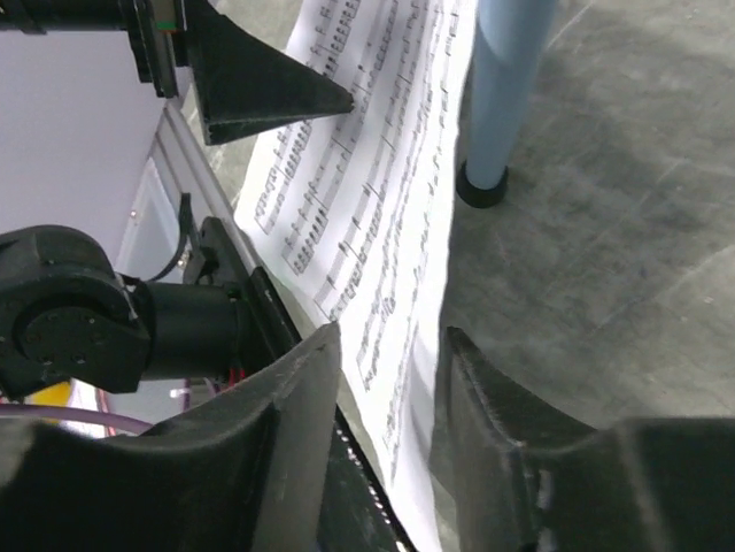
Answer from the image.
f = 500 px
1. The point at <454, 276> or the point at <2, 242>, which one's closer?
Depth-wise, of the point at <2, 242> and the point at <454, 276>, the nearer is the point at <454, 276>.
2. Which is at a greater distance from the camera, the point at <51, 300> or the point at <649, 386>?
Of the point at <51, 300> and the point at <649, 386>, the one sitting further away is the point at <51, 300>.
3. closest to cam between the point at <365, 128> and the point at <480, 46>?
In this photo, of the point at <365, 128> and the point at <480, 46>, the one closer to the camera is the point at <480, 46>.
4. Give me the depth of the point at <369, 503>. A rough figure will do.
The point at <369, 503> lies at roughly 0.24 meters from the camera.
